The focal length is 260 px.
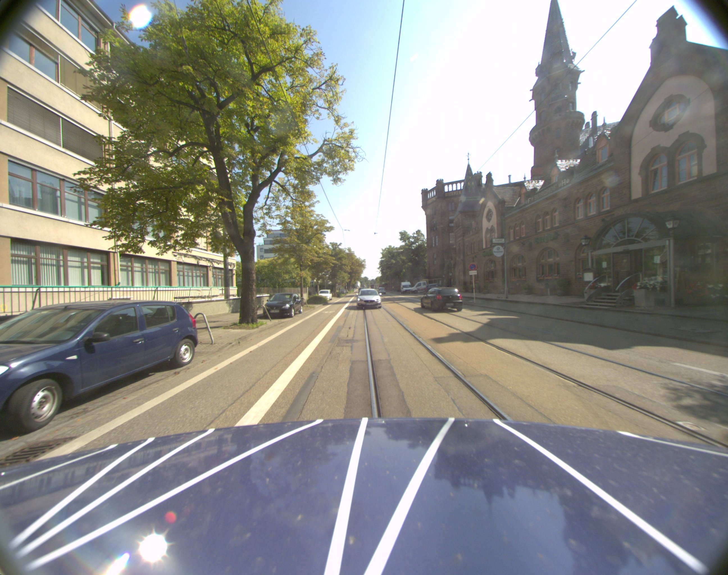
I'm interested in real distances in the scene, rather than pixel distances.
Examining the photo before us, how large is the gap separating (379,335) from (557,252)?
1899 centimetres

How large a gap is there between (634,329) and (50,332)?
14837 millimetres

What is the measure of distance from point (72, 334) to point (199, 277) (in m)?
29.1

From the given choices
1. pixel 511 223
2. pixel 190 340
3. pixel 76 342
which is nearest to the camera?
pixel 76 342

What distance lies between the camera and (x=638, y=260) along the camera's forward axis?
13671mm

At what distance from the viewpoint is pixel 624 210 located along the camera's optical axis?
14205mm

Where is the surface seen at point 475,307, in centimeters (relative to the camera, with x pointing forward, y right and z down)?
(1895, 816, 127)

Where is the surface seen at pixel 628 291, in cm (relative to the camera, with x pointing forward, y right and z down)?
(1338, 1378, 8)

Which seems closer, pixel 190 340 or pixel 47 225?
pixel 190 340

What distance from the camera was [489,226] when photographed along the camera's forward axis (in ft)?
96.5

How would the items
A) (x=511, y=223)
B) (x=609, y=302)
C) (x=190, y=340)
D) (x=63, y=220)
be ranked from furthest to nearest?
(x=511, y=223) > (x=63, y=220) > (x=609, y=302) > (x=190, y=340)

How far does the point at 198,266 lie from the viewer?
28367mm

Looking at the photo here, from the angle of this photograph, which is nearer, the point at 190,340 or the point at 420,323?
the point at 190,340

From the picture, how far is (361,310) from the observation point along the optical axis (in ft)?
58.3

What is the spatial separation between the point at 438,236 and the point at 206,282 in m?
43.7

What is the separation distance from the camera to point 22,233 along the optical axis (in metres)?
13.5

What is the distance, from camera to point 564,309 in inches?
547

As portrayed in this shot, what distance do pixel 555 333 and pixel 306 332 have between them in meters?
8.72

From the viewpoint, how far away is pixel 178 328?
5635mm

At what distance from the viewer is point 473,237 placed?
1353 inches

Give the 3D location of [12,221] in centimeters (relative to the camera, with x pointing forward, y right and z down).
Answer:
(1310, -1808, -350)

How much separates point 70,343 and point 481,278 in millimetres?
33496

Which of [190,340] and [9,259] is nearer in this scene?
[190,340]
